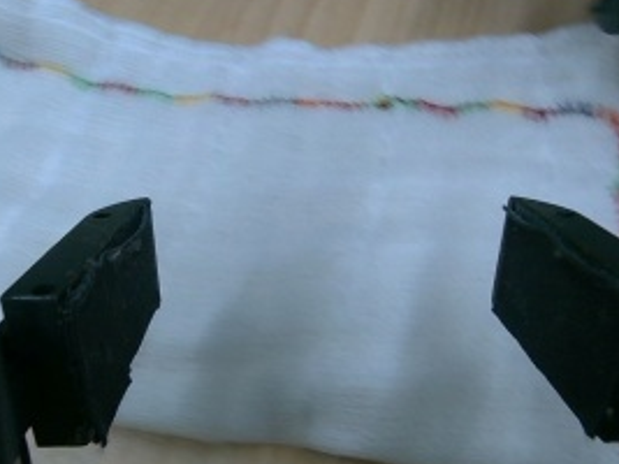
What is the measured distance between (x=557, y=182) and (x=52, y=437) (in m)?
0.152

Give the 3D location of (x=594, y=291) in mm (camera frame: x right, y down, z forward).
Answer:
(41, 9, 73)

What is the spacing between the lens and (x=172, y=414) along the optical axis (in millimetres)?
128

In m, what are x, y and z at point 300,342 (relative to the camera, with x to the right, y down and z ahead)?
(-0.003, 0.030, 0.137)

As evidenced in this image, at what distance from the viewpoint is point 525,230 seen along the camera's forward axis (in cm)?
8.4

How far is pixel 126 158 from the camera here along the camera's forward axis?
167 millimetres

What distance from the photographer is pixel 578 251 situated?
0.077 meters

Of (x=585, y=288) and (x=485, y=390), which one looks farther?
(x=485, y=390)

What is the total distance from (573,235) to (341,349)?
0.238 feet

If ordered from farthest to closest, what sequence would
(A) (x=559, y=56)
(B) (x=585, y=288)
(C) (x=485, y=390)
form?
(A) (x=559, y=56) > (C) (x=485, y=390) > (B) (x=585, y=288)

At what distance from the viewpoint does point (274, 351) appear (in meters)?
0.136

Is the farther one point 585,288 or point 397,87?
point 397,87

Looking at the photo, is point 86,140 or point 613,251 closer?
point 613,251

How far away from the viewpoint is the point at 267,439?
125mm

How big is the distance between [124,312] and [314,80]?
12.2 centimetres

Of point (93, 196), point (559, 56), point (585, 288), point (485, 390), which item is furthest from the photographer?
point (559, 56)

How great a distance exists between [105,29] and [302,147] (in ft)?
0.321

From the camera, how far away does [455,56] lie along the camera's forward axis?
18.6cm

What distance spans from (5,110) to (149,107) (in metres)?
0.053

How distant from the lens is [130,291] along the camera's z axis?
90mm

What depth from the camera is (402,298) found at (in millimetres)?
143

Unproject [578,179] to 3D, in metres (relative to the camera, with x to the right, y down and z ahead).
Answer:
(0.084, -0.016, 0.160)

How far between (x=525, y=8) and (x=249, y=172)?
12.8 cm
